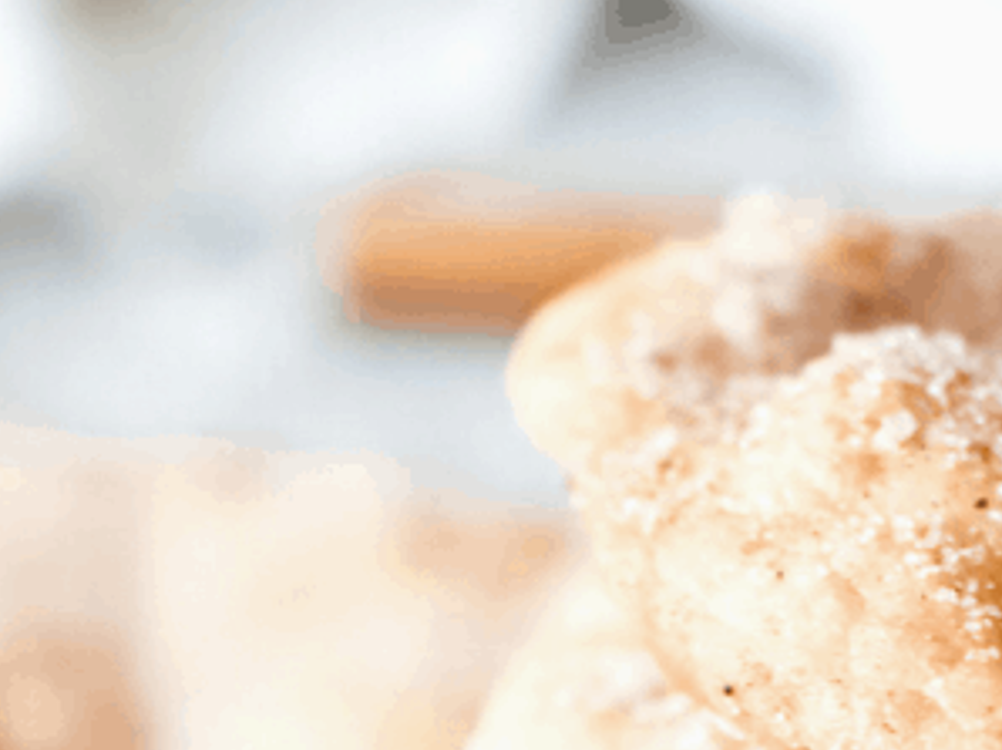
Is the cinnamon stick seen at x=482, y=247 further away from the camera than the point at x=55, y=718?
yes
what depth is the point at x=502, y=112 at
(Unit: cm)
50.0
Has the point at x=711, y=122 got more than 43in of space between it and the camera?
no
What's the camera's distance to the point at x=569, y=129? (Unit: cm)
50.6
